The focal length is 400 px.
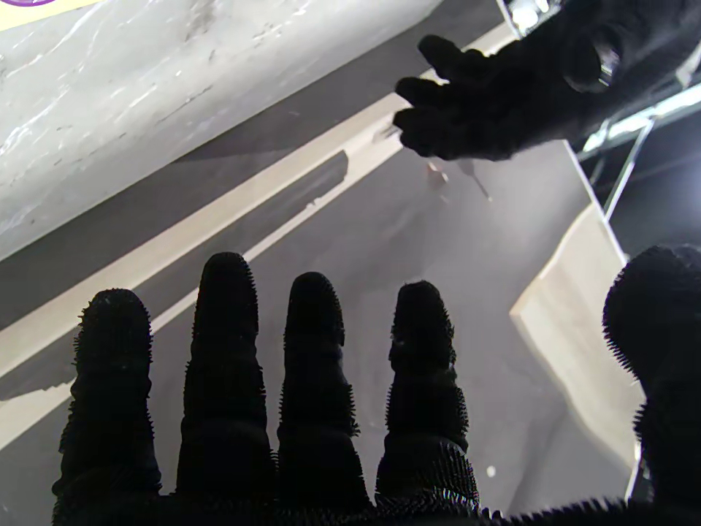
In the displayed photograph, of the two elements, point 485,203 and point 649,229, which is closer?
point 485,203

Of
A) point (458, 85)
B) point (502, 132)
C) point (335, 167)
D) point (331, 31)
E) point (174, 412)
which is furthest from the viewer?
point (335, 167)

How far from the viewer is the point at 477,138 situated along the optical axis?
0.237m

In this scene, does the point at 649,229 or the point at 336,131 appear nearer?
the point at 336,131

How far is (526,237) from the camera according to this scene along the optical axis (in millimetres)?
961

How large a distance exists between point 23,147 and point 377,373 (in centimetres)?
56.3

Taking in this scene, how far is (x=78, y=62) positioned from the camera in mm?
230

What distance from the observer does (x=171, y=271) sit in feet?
1.688

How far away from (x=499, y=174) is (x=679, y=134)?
11.607ft

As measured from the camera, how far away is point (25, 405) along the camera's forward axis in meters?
0.386

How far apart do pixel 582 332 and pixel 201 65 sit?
102.2cm

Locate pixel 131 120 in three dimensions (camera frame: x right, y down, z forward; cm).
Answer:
(-19.7, -12.8, 34.2)

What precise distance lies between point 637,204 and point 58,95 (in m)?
4.219

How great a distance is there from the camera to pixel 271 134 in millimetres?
647

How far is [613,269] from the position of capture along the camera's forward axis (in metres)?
1.147

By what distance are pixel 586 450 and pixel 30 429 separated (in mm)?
1055

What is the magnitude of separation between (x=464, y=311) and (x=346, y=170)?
14.20 inches

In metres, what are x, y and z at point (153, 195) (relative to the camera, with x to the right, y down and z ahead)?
(-0.265, -0.091, 0.516)

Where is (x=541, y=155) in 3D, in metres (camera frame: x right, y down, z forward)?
(0.478, -0.272, 1.058)

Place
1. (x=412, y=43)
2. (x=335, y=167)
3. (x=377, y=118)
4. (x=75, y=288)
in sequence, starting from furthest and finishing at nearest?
1. (x=412, y=43)
2. (x=377, y=118)
3. (x=335, y=167)
4. (x=75, y=288)

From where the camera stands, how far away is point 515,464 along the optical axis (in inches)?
31.50

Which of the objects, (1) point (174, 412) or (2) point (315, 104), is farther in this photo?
(2) point (315, 104)

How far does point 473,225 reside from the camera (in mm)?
872
